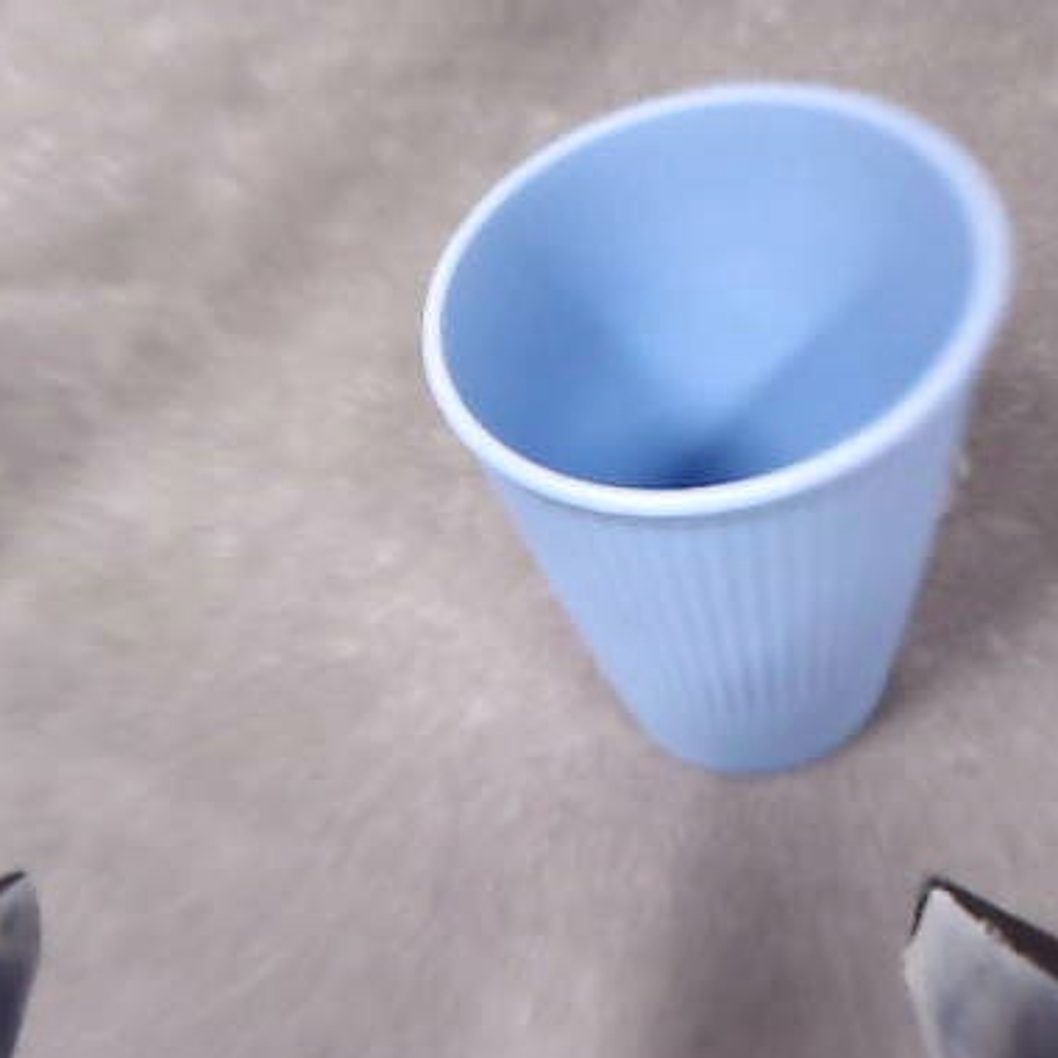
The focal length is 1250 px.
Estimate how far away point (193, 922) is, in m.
0.271
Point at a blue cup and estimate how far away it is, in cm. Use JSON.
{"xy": [711, 321], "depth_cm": 23.2}
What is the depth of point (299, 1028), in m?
0.252
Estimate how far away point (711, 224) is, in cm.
21.6
